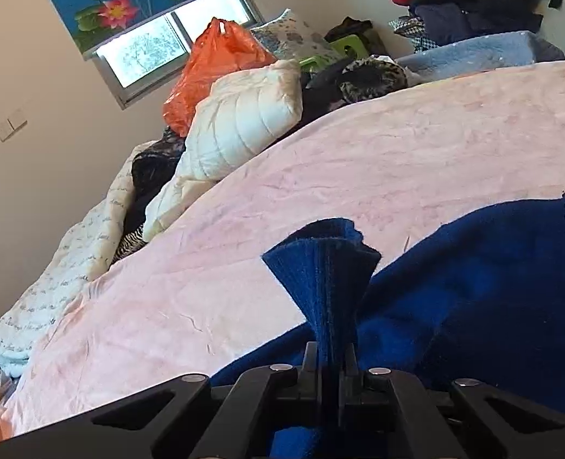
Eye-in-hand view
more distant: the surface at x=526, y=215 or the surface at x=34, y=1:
the surface at x=34, y=1
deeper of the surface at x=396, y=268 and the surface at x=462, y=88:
the surface at x=462, y=88
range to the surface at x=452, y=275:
27 centimeters
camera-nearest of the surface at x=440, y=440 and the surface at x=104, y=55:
the surface at x=440, y=440
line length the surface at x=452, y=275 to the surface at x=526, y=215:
7 centimeters
